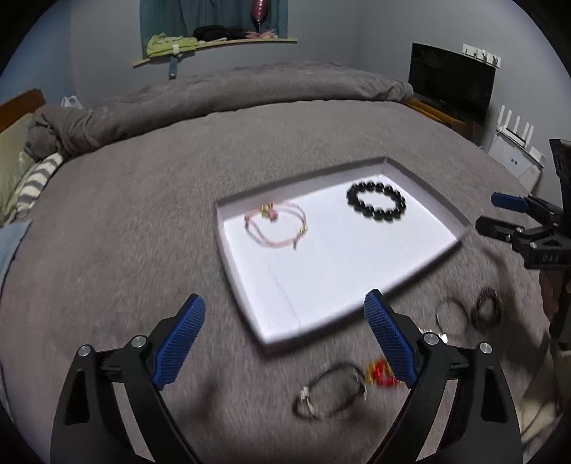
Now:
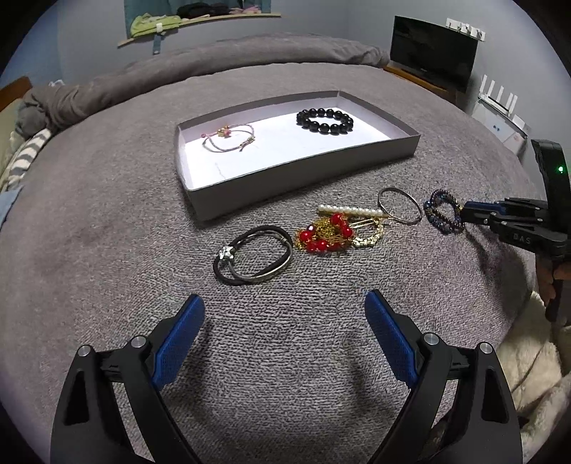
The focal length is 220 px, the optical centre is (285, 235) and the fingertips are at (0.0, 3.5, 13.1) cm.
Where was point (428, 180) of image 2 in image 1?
[475, 278]
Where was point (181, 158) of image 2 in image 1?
[227, 255]
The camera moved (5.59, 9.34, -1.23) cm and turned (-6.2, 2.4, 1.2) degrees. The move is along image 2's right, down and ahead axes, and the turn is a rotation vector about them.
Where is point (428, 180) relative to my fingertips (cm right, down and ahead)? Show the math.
In image 1: (475, 278)
Lens distortion: too large to triangulate
Depth by eye ≈ 22.1 cm
Right of the camera ≈ 17.4 cm
Down from the camera ≈ -6.7 cm
Offset = (right, down, depth) − fingertips = (17.4, -6.7, 22.1) − (0.0, 3.5, 13.1) = (17.4, -10.2, 9.0) cm
Is that point where the fingertips would close? no
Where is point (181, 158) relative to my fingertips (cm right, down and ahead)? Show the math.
In image 1: (227, 255)
Lens distortion: too large to triangulate
Depth by eye ≈ 22.6 cm
Right of the camera ≈ -12.1 cm
Down from the camera ≈ -9.1 cm
Offset = (right, down, depth) − fingertips = (-12.1, -9.1, 22.6) − (0.0, 3.5, 13.1) = (-12.1, -12.6, 9.5) cm
Is that point where the fingertips would close? no
